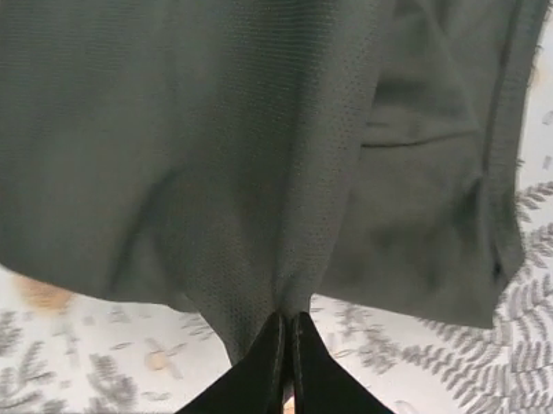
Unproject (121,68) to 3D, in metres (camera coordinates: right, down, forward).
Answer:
(-0.065, -0.058, 0.233)

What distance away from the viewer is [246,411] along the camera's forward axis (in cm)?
7.9

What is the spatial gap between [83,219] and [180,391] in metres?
0.093

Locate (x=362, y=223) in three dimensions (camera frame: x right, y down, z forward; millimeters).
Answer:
(36, 7, 228)

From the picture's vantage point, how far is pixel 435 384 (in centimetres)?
24.1

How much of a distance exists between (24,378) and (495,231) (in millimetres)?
231

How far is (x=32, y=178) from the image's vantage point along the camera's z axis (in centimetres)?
24.3

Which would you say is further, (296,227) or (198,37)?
(198,37)

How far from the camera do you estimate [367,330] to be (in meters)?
0.242

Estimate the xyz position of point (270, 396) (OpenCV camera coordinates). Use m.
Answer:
(-0.001, 0.031, 0.087)

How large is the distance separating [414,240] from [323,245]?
0.088 meters

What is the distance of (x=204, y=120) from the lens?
218 mm

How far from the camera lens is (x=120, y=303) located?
25.3cm

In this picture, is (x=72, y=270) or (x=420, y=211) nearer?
(x=420, y=211)

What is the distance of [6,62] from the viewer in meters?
0.241

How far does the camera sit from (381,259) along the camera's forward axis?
0.227 metres

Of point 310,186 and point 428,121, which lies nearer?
point 310,186

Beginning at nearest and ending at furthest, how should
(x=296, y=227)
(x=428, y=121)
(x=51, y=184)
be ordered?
1. (x=296, y=227)
2. (x=428, y=121)
3. (x=51, y=184)

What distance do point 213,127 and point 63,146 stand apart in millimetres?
73

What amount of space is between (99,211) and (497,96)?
17.5 cm

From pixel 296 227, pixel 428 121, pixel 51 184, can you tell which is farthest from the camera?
pixel 51 184

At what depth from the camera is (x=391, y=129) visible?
0.217 metres

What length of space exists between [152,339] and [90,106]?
10.8cm
